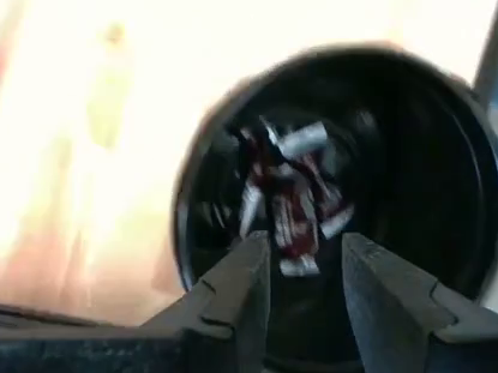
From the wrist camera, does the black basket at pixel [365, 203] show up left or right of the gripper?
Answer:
right
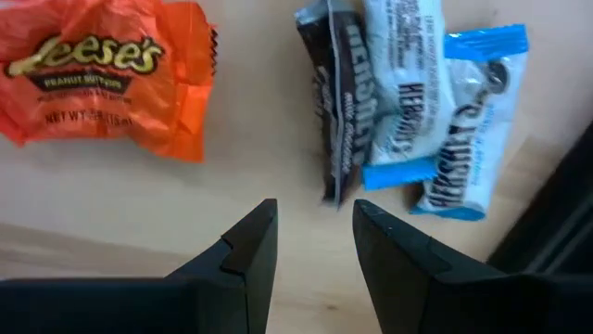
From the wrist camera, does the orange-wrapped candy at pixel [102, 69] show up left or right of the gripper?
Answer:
left
